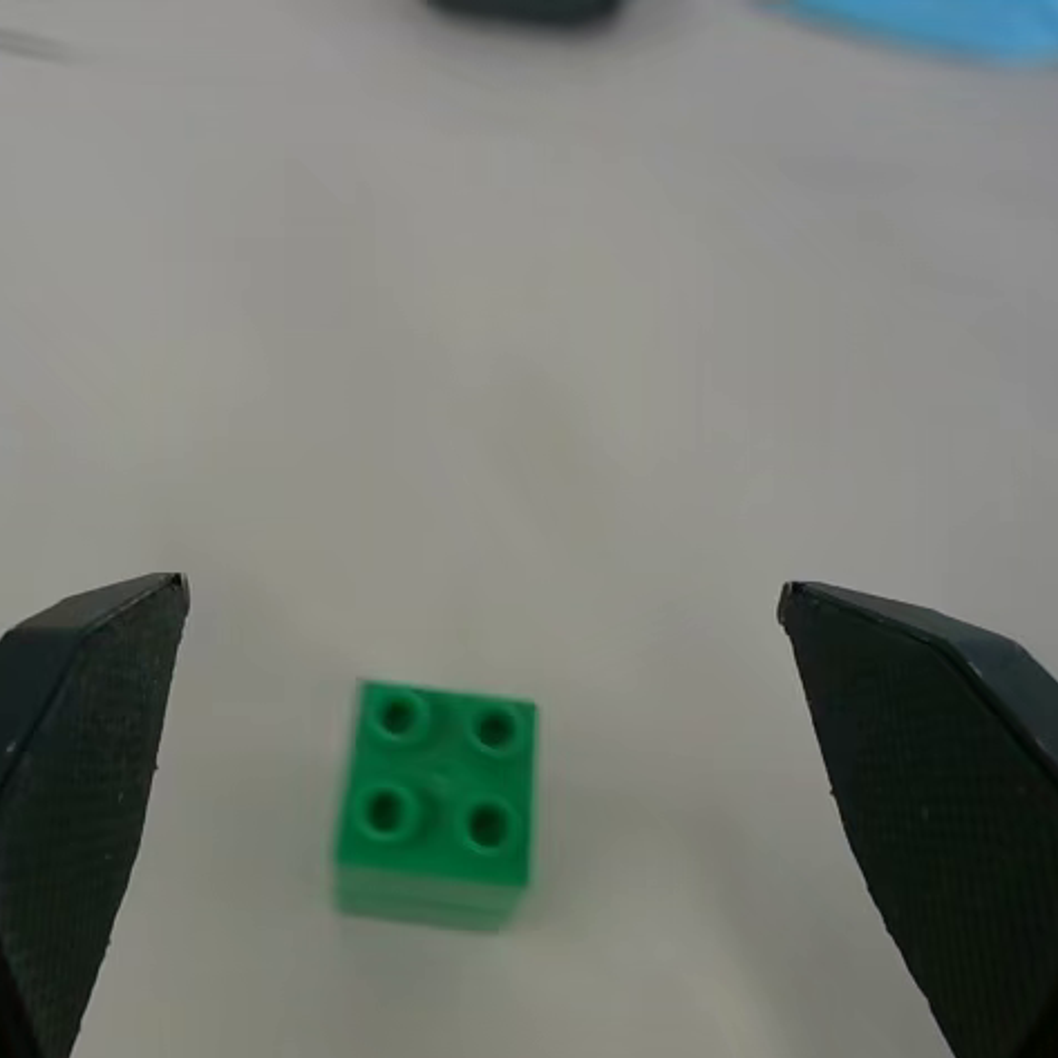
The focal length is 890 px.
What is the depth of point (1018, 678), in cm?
7.0
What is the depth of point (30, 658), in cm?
7.1
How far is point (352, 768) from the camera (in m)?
0.140
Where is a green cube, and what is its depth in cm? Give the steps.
Position in the image: (432, 801)
Opposite edges: (345, 794), (532, 818)
Size in the image = √((532 − 345)² + (818 − 794)²) = 189 px
Physical size ≈ 2.9 cm
Distance = focal length × physical size / size in the image = 890 × 2.9 / 189 = 13.7 cm
